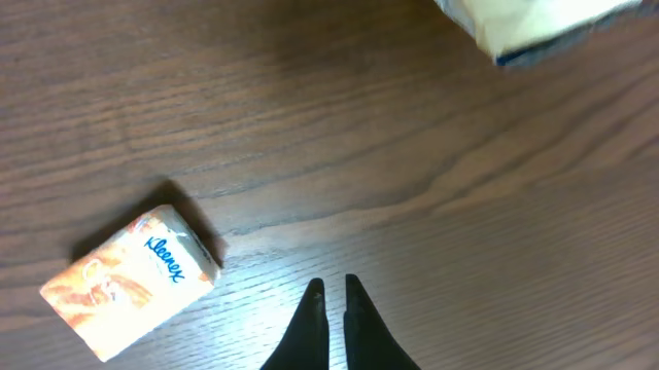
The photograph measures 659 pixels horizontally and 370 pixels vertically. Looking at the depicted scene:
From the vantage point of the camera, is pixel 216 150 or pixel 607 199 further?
pixel 607 199

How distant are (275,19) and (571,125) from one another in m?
0.204

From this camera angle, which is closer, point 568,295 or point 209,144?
point 209,144

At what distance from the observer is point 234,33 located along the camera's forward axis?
0.611 feet

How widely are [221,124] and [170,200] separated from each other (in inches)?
2.14

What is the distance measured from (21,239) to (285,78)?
6.99 inches

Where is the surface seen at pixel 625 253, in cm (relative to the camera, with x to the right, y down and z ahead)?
(22.0, 5.2, 24.4)

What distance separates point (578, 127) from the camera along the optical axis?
22.3 centimetres

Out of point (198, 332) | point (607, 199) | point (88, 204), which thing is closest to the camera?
point (88, 204)

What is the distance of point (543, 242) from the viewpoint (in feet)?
0.765

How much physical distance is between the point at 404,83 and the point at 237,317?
0.591 feet

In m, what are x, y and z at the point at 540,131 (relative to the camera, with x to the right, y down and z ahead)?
(0.142, -0.035, 0.220)

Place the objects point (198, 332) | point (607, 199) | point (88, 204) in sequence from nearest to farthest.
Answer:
point (88, 204) → point (198, 332) → point (607, 199)

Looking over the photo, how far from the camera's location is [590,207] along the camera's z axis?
23.4cm

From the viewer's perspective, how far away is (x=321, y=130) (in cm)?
20.1

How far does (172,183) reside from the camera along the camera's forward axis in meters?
0.195

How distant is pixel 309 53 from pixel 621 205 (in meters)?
0.243

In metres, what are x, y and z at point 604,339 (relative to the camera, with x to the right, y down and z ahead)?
(0.214, 0.120, 0.254)

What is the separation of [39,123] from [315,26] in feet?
0.530

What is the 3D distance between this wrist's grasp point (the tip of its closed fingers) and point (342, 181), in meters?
0.119

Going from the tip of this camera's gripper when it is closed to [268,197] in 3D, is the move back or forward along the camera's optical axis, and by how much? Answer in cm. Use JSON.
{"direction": "forward", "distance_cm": 10.9}

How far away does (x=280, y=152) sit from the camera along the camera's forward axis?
0.656 feet

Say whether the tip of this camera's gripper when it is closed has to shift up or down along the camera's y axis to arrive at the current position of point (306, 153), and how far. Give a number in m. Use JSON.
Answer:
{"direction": "up", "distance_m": 0.053}

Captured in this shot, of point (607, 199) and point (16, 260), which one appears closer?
point (16, 260)

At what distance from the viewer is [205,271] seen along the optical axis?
7.20 inches

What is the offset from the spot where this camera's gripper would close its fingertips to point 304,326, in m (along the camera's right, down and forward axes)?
(-0.004, -0.006, -0.028)

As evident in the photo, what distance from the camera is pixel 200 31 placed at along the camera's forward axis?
0.603 ft
